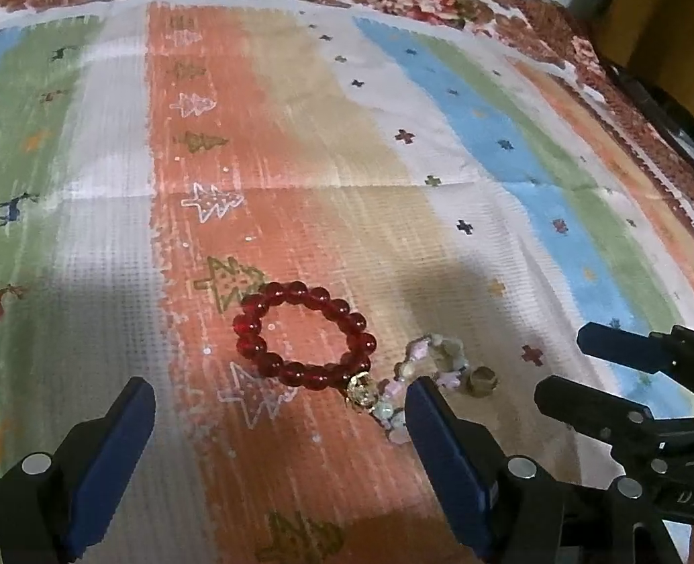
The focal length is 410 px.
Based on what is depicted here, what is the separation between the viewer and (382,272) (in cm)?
27.1

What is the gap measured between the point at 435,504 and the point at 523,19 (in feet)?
3.673

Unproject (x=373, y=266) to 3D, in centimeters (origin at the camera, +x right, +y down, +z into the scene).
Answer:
(1.8, -1.0, 27.3)

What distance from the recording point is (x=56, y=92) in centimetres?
28.8

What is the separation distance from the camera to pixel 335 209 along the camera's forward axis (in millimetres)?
294

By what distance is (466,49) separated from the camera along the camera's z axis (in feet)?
2.138

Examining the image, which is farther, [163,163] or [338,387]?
[163,163]

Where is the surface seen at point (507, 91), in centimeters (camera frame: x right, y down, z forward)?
(26.7, -29.7, 57.6)

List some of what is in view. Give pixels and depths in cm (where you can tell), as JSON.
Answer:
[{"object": "red bead bracelet", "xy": [306, 337]}, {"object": "small metal ring", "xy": [480, 381]}, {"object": "striped cloth", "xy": [111, 158], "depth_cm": 25.8}]

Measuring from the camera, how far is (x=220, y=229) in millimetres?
253

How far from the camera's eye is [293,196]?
29.0cm

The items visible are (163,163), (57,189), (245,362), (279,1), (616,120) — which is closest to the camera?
(245,362)

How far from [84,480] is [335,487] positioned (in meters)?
0.142

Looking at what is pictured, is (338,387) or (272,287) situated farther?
(272,287)

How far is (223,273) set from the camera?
23.3 cm

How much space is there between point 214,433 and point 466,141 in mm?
377

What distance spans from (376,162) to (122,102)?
0.232 m

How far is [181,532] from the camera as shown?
0.144 m
